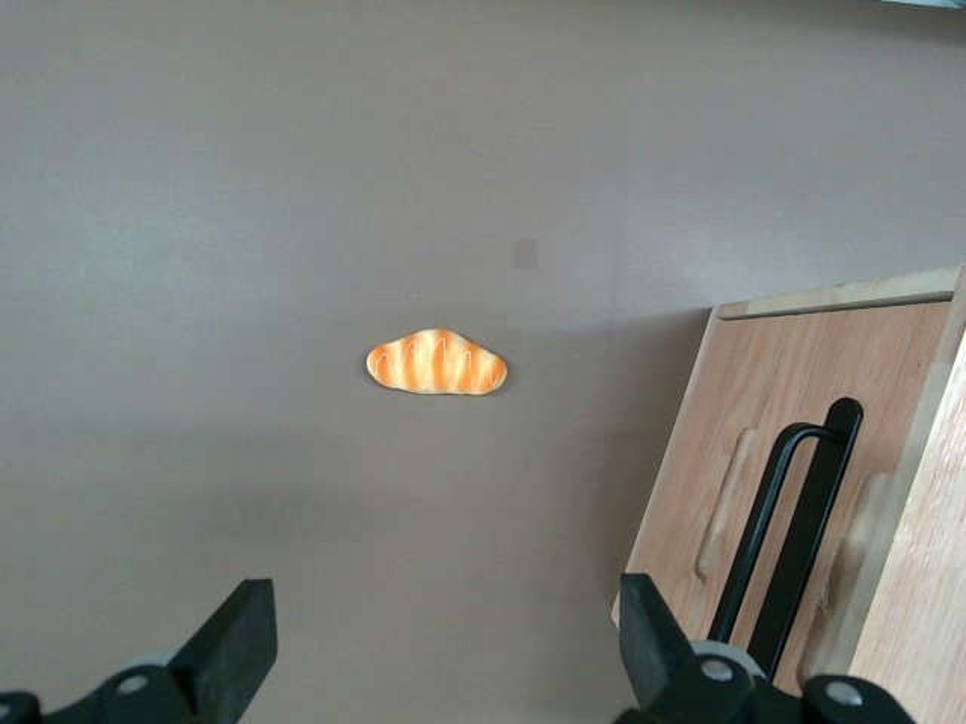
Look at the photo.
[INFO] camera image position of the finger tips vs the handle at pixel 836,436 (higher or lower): Lower.
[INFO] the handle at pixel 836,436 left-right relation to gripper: Right.
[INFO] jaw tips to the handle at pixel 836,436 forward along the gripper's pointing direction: 0.171 m.
